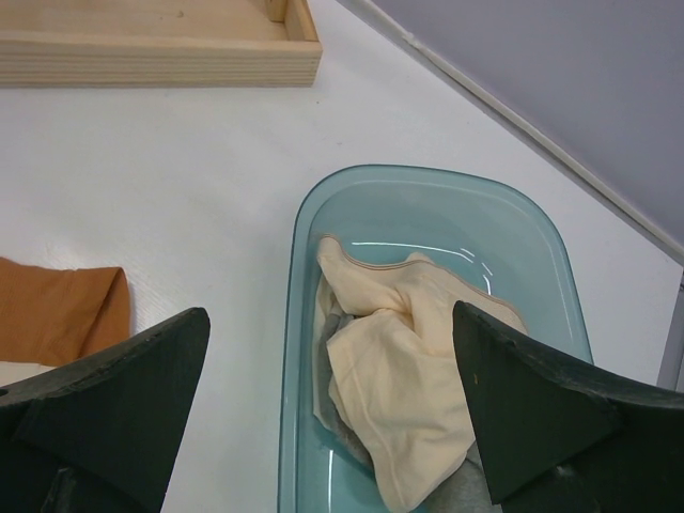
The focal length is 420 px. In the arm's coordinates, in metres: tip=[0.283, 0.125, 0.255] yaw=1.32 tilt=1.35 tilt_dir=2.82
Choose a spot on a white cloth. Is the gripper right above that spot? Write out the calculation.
White cloth: at (395, 390)
Going straight down, the gripper lands at: (261, 405)
Error right in the picture ≈ 0.087 m
Error up in the picture ≈ 0.003 m
Picture right, in the arm's axes = (cos(yaw), sin(yaw)) = (cos(1.32), sin(1.32)) = (0.248, 0.969)
Picture up, in the arm's axes = (-sin(yaw), cos(yaw)) = (-0.969, 0.248)
Move = error right * picture right + error up * picture up = 0.087 * (0.248, 0.969) + 0.003 * (-0.969, 0.248) = (0.019, 0.085) m
Goal = tip + move = (0.283, 0.125) + (0.019, 0.085) = (0.302, 0.210) m
Distance to move = sqrt(0.019^2 + 0.085^2) = 0.087 m
Lined up (within 0.02 m)? 0.087 >= 0.02, so no
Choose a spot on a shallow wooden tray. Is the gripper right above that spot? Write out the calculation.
Shallow wooden tray: at (134, 43)
Going straight down, the gripper lands at: (261, 405)
Error right in the picture ≈ -0.149 m
Error up in the picture ≈ 0.309 m
Picture right, in the arm's axes = (cos(yaw), sin(yaw)) = (cos(1.32), sin(1.32)) = (0.248, 0.969)
Picture up, in the arm's axes = (-sin(yaw), cos(yaw)) = (-0.969, 0.248)
Move = error right * picture right + error up * picture up = -0.149 * (0.248, 0.969) + 0.309 * (-0.969, 0.248) = (-0.336, -0.068) m
Goal = tip + move = (0.283, 0.125) + (-0.336, -0.068) = (-0.053, 0.057) m
Distance to move = sqrt((-0.336)^2 + (-0.068)^2) = 0.343 m
Lined up (within 0.02 m)? 0.343 >= 0.02, so no
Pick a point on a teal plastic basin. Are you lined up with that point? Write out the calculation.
Teal plastic basin: at (483, 230)
Going straight down, the gripper lands at: (261, 405)
Error right in the picture ≈ 0.198 m
Error up in the picture ≈ 0.162 m
Picture right, in the arm's axes = (cos(yaw), sin(yaw)) = (cos(1.32), sin(1.32)) = (0.248, 0.969)
Picture up, in the arm's axes = (-sin(yaw), cos(yaw)) = (-0.969, 0.248)
Move = error right * picture right + error up * picture up = 0.198 * (0.248, 0.969) + 0.162 * (-0.969, 0.248) = (-0.108, 0.232) m
Goal = tip + move = (0.283, 0.125) + (-0.108, 0.232) = (0.175, 0.357) m
Distance to move = sqrt((-0.108)^2 + 0.232^2) = 0.256 m
Lined up (within 0.02 m)? 0.256 >= 0.02, so no
